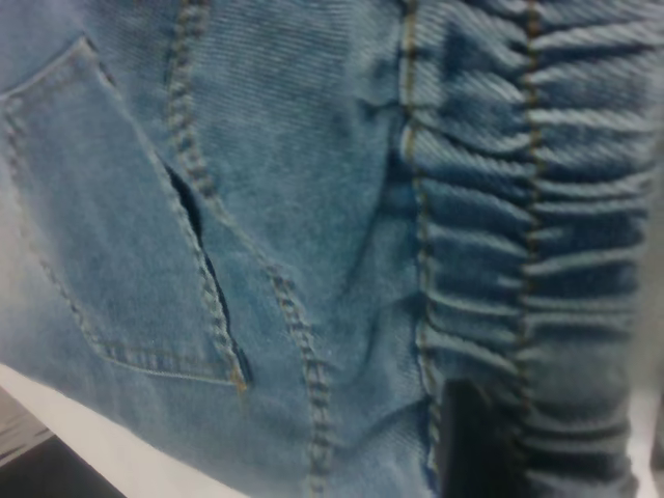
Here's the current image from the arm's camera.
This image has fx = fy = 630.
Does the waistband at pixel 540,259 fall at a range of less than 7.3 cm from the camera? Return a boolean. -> false
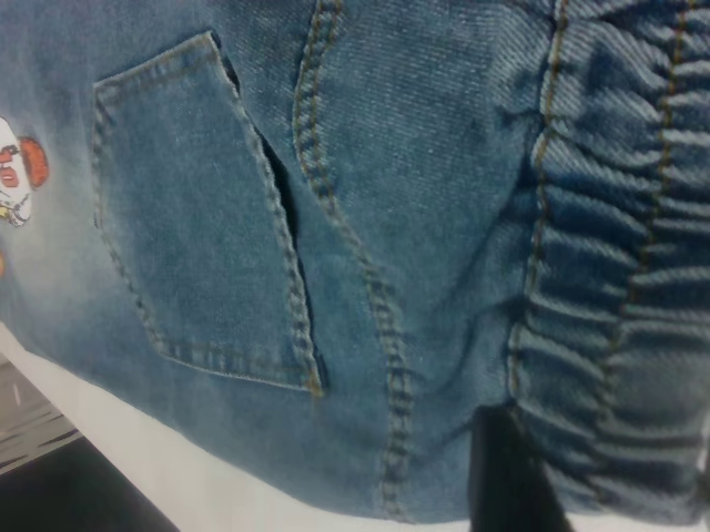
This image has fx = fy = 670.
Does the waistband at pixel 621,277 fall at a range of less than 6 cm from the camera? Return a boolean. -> false
